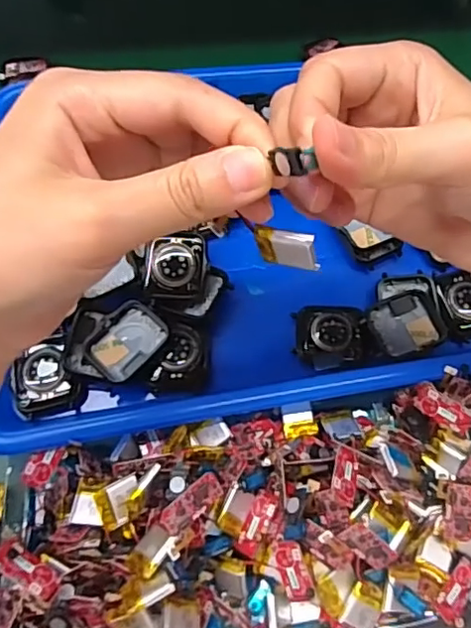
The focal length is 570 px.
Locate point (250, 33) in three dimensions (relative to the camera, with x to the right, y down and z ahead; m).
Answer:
(0.057, -1.064, 2.024)

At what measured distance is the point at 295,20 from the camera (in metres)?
2.004

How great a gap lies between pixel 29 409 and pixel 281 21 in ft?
6.750

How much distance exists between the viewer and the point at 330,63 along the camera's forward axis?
172mm

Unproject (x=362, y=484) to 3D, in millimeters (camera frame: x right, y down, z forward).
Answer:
(64, 83, 290)

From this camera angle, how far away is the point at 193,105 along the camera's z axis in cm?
16.1

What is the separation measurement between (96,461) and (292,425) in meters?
0.104

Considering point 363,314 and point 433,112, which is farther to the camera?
point 363,314

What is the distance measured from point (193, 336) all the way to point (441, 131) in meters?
0.201

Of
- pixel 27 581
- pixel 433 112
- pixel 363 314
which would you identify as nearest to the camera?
pixel 433 112

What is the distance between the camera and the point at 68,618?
0.274 metres

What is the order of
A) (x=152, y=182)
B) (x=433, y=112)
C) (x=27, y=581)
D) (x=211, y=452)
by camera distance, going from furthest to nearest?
(x=211, y=452) → (x=27, y=581) → (x=433, y=112) → (x=152, y=182)

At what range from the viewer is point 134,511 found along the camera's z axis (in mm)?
275

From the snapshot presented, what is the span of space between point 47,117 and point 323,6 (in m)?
2.153

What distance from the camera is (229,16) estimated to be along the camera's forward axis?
1987 mm

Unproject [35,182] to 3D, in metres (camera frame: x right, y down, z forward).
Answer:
(-0.055, -0.037, 0.158)

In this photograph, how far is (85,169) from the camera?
0.553 feet

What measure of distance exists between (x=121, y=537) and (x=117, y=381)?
75mm

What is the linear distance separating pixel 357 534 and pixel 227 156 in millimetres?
193

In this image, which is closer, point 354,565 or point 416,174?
point 416,174

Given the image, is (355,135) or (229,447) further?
(229,447)

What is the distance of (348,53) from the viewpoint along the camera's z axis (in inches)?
6.87

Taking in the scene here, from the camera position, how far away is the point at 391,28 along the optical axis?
1.940 m
